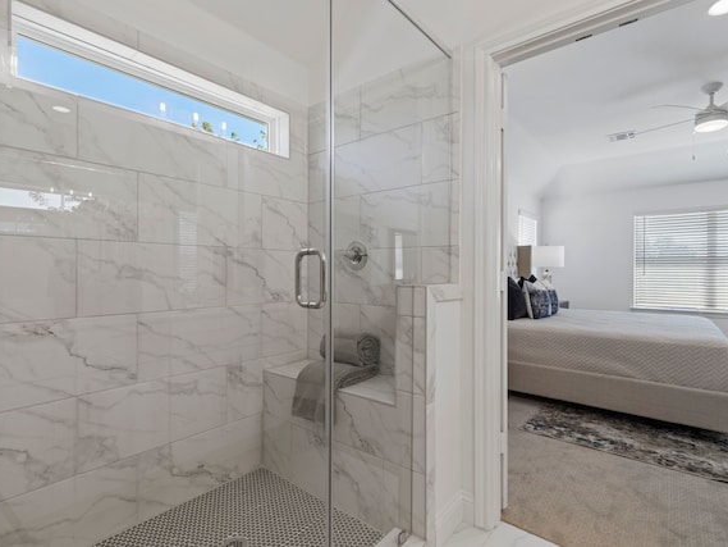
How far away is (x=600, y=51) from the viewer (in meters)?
2.85

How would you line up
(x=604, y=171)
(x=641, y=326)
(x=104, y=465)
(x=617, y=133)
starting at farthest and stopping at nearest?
1. (x=604, y=171)
2. (x=617, y=133)
3. (x=641, y=326)
4. (x=104, y=465)

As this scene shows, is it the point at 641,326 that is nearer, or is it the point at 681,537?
the point at 681,537

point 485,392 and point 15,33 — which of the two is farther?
point 485,392

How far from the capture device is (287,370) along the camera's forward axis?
5.80 ft

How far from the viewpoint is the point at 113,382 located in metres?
1.61

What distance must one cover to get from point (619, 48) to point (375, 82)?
2.17 meters

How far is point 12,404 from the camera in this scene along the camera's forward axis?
1.33 meters

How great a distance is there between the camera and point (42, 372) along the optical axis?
144 centimetres

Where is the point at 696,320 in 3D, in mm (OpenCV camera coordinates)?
(3104, 442, 3631)

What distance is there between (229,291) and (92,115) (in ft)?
2.71

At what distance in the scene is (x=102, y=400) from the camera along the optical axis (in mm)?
1595

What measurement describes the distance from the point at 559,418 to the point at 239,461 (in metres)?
2.45

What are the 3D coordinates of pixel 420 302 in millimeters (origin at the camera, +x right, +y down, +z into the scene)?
(229, 118, 1614)

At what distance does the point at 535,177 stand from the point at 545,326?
2.91 metres

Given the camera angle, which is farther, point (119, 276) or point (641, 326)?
point (641, 326)

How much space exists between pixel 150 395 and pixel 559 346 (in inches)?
115

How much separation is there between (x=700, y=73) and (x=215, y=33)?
11.9ft

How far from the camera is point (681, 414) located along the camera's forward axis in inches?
104

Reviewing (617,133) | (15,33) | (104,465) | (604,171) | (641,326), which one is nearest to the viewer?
(15,33)

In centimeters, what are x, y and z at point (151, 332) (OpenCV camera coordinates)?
(-87, 24, 169)

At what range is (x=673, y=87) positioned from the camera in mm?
3358

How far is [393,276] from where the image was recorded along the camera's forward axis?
5.77 ft
